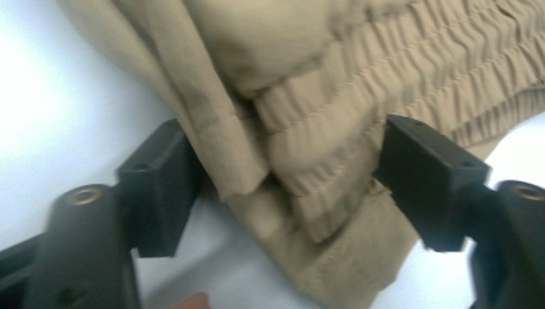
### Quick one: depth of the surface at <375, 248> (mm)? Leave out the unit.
102

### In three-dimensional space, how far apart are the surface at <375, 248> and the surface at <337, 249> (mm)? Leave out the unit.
15

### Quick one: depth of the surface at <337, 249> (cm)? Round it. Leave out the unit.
10

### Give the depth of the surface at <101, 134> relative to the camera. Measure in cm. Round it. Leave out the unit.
10

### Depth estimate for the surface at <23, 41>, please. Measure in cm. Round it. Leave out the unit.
10

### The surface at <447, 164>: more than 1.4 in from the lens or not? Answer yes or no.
yes

